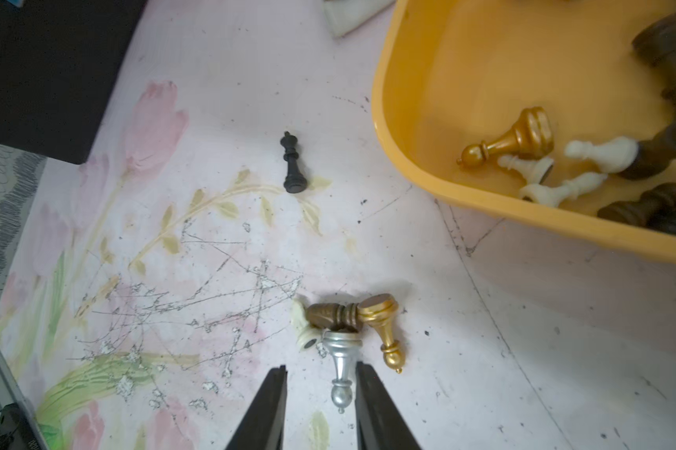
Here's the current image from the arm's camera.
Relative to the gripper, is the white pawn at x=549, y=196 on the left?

Nope

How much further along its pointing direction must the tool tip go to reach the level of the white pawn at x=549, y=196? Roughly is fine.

6 cm

